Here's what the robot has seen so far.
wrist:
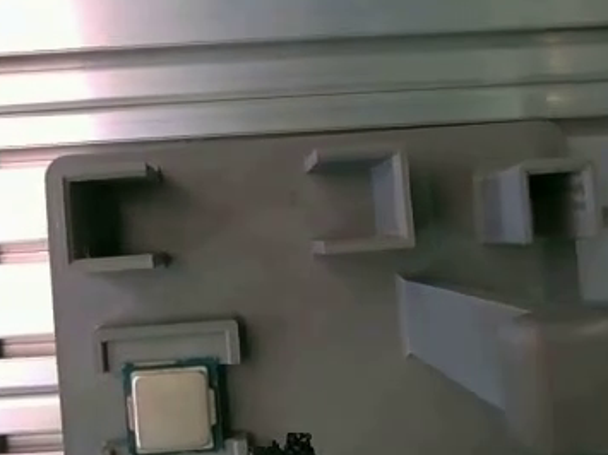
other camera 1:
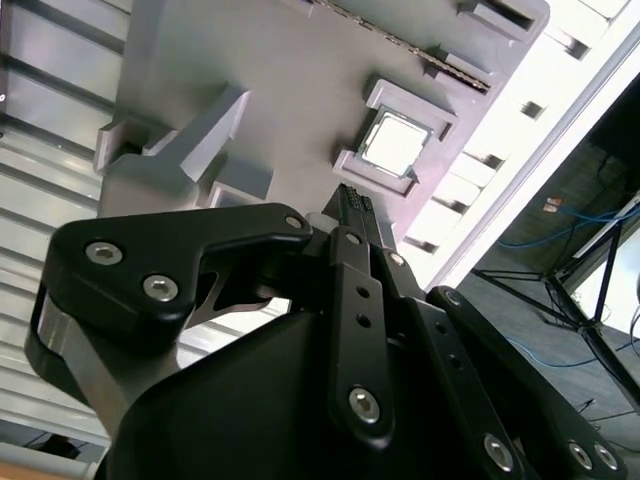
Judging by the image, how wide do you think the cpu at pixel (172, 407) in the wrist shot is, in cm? Something like 3.7 centimeters.
